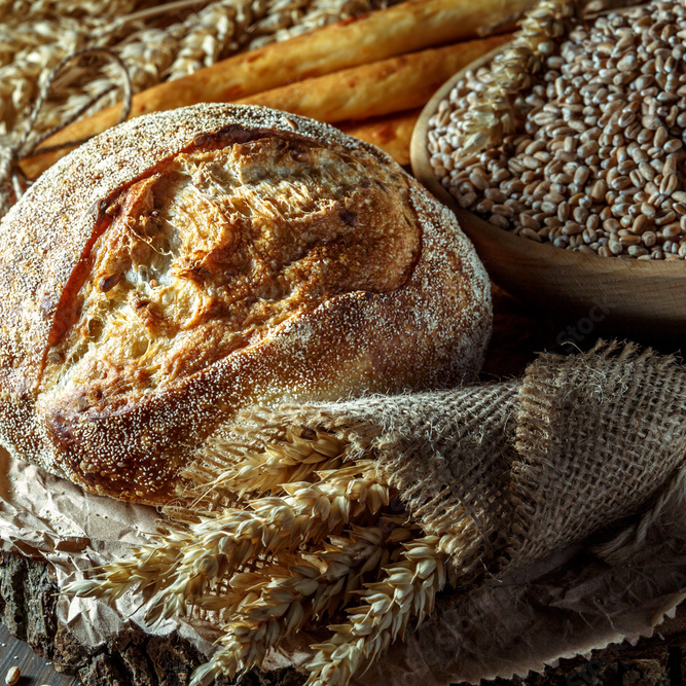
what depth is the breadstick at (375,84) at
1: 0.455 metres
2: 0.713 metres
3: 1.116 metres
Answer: 1
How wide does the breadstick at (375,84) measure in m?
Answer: 0.019 metres
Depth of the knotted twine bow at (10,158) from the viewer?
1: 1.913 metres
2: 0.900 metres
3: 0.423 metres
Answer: 3
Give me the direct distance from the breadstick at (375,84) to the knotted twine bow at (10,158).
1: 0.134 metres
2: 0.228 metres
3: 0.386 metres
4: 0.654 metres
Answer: 1
